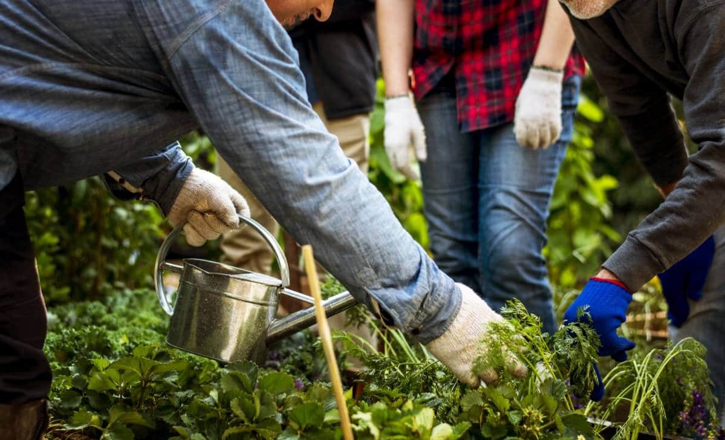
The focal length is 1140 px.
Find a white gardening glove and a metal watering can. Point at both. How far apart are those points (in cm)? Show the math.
White gardening glove: pixel (469, 340), depth ≈ 166.5 cm
Metal watering can: pixel (232, 305), depth ≈ 179.6 cm
Gap across the image ≈ 36.4 cm
Depth gap = 179.6 − 166.5 = 13.1 cm
Distance = √(gap across the image² + depth gap²) = √(36.4² + 13.1²) = 38.7 cm
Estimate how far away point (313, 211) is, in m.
1.556
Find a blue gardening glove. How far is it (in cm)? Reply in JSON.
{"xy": [603, 320], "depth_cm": 179.2}
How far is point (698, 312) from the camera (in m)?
2.429
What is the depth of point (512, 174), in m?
2.314
